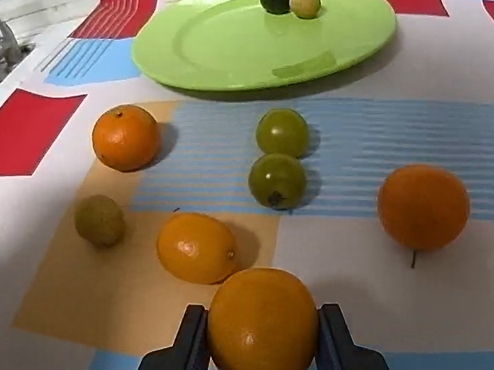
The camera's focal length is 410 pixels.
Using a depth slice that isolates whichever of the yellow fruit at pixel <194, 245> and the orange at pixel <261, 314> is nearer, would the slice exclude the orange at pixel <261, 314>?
no

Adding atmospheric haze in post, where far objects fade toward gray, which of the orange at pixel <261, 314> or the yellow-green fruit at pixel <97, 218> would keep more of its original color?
the orange

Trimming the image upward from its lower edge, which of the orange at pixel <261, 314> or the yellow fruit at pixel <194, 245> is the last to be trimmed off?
the yellow fruit

